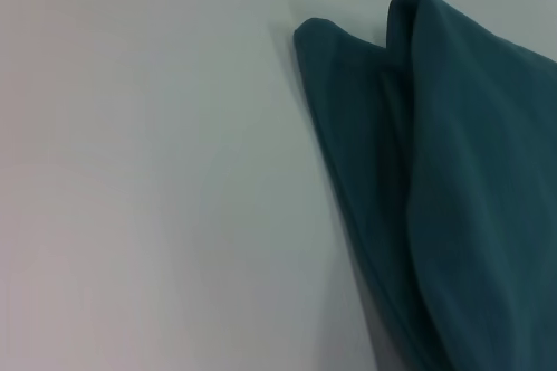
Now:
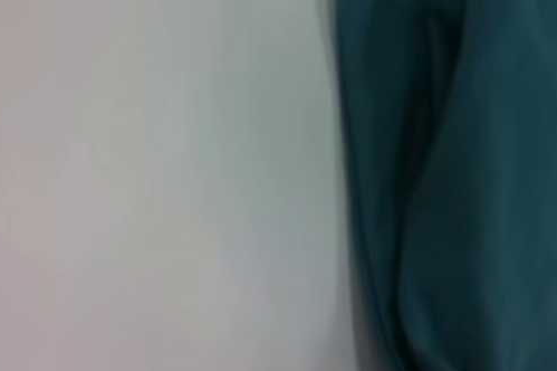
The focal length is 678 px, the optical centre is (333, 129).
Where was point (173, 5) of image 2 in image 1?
[167, 85]
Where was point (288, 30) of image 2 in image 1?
[265, 96]
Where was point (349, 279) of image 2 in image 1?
[357, 288]
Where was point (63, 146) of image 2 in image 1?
[98, 201]
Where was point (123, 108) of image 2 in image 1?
[141, 168]
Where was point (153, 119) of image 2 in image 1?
[167, 173]
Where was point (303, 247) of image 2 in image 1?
[312, 265]
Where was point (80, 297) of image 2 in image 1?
[134, 318]
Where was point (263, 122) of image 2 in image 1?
[259, 168]
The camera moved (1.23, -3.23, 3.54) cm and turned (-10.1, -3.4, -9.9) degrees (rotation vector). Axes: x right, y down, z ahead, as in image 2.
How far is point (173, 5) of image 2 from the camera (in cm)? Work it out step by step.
In image 1: (167, 85)
Lens distortion: small
Corrected for the turn = (167, 85) rotated by (10.1, 3.4, 9.9) degrees = (225, -61)
Shift in y = -61 − 5 = -66 px
Pixels from centre = -61 − 129 = -190 px
Depth = (focal length × move down − pixels from centre × move ahead) / shift = (678 × (-3.23) − (-190) × 3.54) / (-66) = (-2189.94 − (-672.6)) / (-66) = -1517.34 / (-66) = 23.0 cm
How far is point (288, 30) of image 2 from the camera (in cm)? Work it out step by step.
In image 1: (265, 96)
Lens distortion: small
Corrected for the turn = (265, 96) rotated by (10.1, 3.4, 9.9) degrees = (321, -33)
Shift in y = -33 − 30 = -63 px
Pixels from centre = -33 − 129 = -162 px
Depth = (focal length × move down − pixels from centre × move ahead) / shift = (678 × (-3.23) − (-162) × 3.54) / (-63) = (-2189.94 − (-573.48)) / (-63) = -1616.46 / (-63) = 25.7 cm
